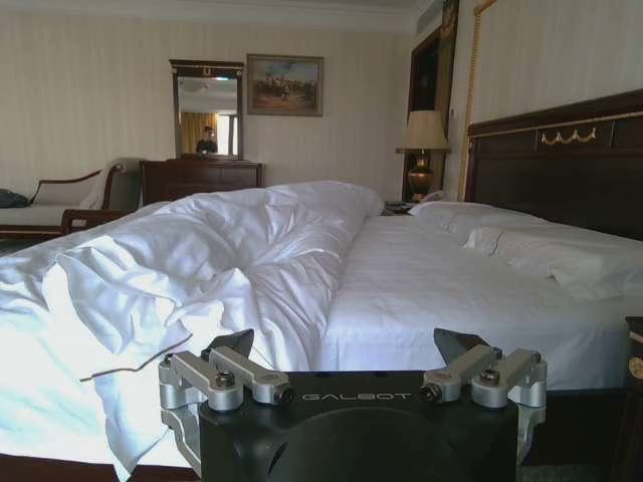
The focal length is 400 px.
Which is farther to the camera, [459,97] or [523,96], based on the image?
[459,97]

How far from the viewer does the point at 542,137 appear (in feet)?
6.30

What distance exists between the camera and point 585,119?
5.344ft

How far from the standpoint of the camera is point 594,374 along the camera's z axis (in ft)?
3.13

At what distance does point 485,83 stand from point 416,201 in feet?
3.14

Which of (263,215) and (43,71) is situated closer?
(263,215)

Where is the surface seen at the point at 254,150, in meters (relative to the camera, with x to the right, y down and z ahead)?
(-0.729, -1.030, 4.215)

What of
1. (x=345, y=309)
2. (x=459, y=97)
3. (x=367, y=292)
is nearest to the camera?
(x=345, y=309)

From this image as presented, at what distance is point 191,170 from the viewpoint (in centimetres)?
375.1

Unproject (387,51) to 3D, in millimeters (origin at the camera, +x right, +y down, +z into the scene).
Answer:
(671, -2044, 4124)

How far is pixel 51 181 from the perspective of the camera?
158.51 inches

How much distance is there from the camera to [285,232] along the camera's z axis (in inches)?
43.24

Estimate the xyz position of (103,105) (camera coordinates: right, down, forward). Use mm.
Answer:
(-2228, -1433, 3993)

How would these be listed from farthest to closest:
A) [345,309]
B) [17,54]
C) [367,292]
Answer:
[17,54] > [367,292] > [345,309]

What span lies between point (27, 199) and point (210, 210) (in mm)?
3978

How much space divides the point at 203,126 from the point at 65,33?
1547mm

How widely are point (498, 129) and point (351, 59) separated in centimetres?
232.8

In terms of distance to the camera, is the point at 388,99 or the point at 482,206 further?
the point at 388,99

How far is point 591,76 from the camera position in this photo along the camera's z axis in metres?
1.67

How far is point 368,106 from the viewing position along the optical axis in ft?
13.86

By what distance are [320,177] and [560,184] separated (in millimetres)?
2812

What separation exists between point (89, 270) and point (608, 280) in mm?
1173

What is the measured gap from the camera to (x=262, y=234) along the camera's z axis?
102.4 cm
